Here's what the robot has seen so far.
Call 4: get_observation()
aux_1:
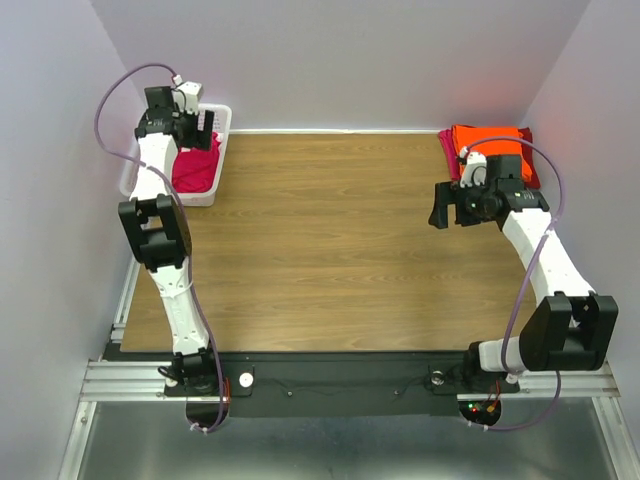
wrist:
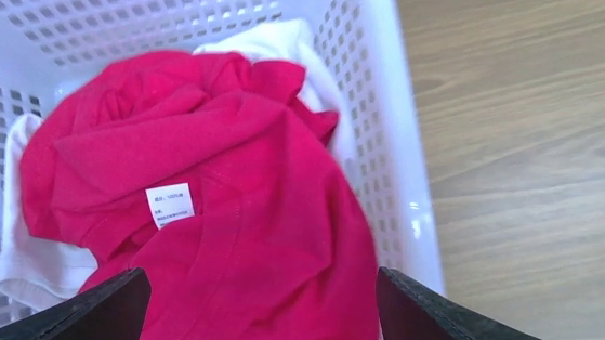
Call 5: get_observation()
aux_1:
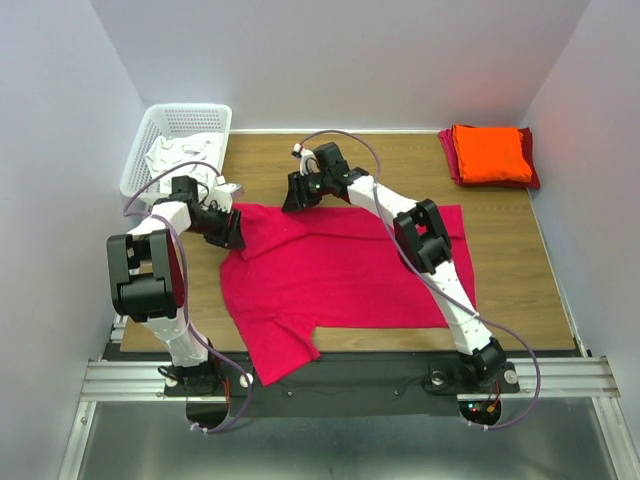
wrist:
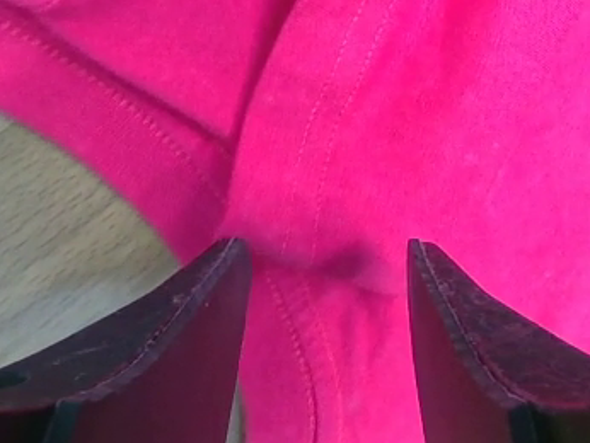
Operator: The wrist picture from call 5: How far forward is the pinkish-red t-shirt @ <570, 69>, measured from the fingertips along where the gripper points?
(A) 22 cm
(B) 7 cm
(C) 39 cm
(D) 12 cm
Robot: B
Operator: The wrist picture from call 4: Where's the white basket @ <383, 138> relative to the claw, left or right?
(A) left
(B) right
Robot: B
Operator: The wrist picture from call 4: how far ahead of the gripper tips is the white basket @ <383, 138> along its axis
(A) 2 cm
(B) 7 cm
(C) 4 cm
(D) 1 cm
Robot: B
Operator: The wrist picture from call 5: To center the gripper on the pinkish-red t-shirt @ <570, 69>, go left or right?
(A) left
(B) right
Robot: B
